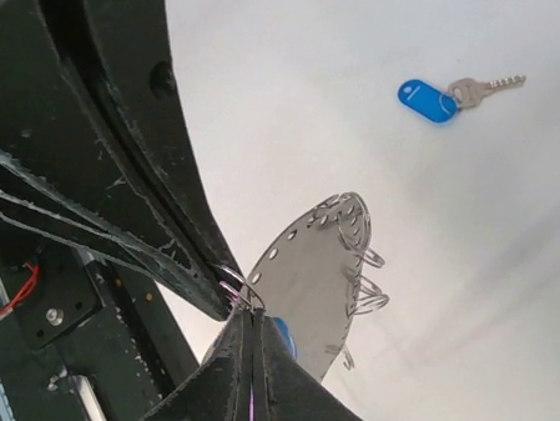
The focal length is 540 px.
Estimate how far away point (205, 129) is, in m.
0.458
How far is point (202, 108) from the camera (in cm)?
46.5
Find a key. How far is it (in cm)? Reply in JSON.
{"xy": [468, 90], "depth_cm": 39.9}
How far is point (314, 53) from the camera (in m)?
0.448
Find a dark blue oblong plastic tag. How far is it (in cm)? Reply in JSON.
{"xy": [427, 101], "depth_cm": 40.1}
